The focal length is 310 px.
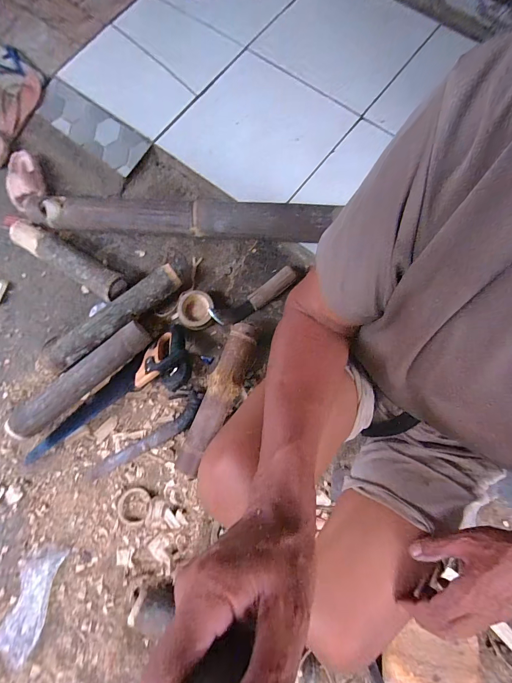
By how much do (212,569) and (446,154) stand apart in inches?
9.98

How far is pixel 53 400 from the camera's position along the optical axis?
68.9cm

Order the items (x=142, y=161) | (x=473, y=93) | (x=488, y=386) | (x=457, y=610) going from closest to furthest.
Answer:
1. (x=473, y=93)
2. (x=488, y=386)
3. (x=457, y=610)
4. (x=142, y=161)

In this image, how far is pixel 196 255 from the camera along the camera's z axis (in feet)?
2.71

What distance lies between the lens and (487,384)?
22.7 centimetres

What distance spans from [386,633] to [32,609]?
727mm

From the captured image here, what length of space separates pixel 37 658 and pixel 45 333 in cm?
69.4

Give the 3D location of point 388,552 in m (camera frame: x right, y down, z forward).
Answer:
(0.174, 0.278, 0.414)

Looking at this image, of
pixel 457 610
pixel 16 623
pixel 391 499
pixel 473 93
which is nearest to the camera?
pixel 473 93

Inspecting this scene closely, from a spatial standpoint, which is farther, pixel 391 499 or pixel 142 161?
pixel 142 161

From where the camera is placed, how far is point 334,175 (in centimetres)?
77.9

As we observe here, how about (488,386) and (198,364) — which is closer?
(488,386)

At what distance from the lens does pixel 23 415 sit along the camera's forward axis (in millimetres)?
698

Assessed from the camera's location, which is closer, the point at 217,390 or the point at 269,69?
the point at 217,390

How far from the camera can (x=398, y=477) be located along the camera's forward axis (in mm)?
454

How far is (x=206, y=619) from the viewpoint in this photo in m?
0.16

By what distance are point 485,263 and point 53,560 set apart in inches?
36.45

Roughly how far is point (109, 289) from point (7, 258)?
0.33m

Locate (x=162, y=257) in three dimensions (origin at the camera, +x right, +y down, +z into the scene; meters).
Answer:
(-0.250, -0.224, 0.840)

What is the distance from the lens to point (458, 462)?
44.1 centimetres

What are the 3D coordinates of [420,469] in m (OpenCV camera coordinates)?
(0.234, 0.182, 0.447)

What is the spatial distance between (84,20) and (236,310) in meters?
1.07

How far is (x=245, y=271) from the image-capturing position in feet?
2.64
